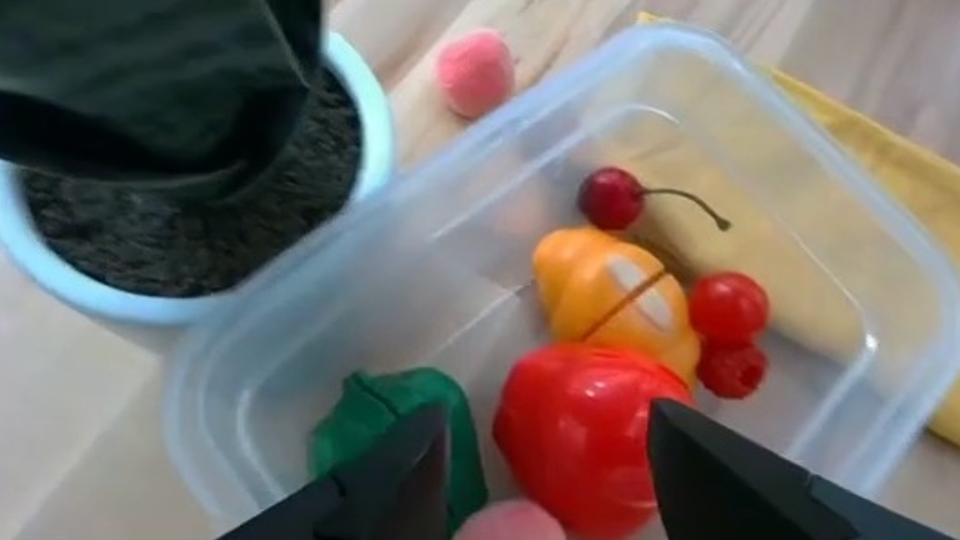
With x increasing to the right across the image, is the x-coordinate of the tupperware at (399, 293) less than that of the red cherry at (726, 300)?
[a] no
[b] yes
b
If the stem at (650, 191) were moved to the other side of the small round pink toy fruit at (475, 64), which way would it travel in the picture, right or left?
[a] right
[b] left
b
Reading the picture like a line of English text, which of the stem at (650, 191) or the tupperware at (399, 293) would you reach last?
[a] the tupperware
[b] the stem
b
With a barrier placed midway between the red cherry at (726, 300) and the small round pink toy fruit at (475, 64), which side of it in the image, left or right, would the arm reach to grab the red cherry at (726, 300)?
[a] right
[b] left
a
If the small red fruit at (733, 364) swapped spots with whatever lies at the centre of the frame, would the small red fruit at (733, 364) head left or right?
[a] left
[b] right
a
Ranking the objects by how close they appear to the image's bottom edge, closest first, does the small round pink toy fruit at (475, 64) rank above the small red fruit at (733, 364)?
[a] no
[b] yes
a
